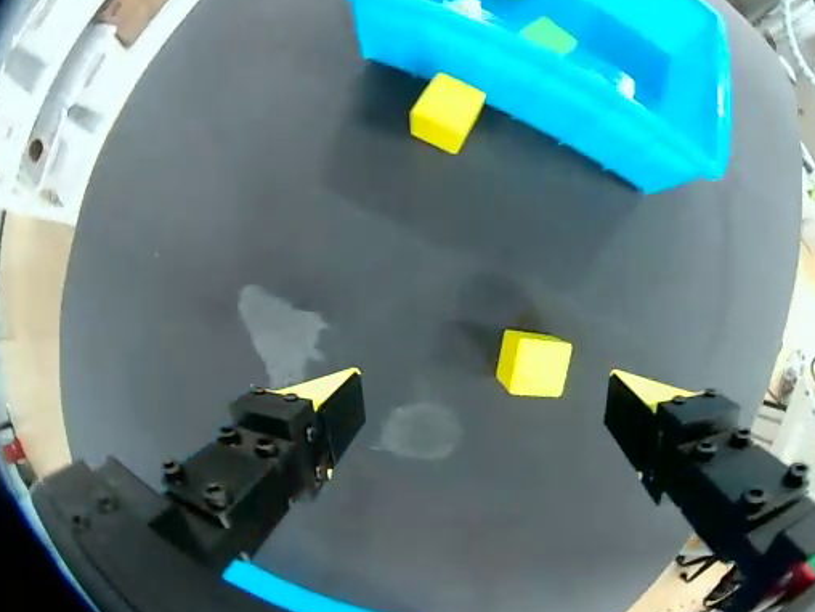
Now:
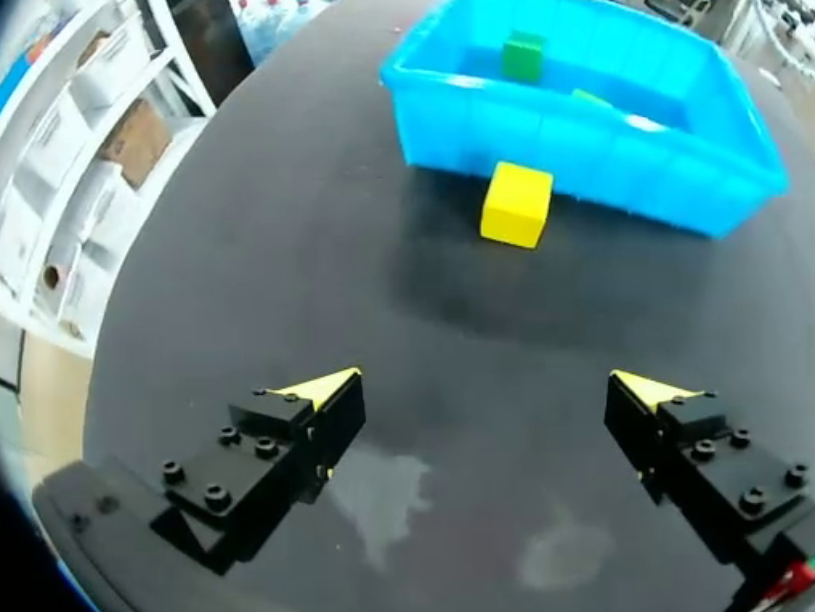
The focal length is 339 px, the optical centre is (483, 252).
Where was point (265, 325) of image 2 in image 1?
[220, 190]
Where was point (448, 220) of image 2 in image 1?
[386, 112]
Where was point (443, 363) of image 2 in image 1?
[353, 240]
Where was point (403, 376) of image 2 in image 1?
[320, 245]
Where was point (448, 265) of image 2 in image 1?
[376, 156]
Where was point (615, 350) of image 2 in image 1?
[504, 264]
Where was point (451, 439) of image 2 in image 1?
[347, 305]
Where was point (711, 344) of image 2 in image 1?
[603, 288]
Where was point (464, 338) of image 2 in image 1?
[375, 221]
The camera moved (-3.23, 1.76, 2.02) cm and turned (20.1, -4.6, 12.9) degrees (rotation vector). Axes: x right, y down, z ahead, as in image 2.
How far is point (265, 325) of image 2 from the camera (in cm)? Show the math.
Match in image 1: (220, 190)
Lens distortion: too large to triangulate
Depth by eye ≈ 15.2 cm
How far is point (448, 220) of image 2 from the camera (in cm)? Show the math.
Match in image 1: (386, 112)
Lens distortion: too large to triangulate
Depth by eye ≈ 18.8 cm
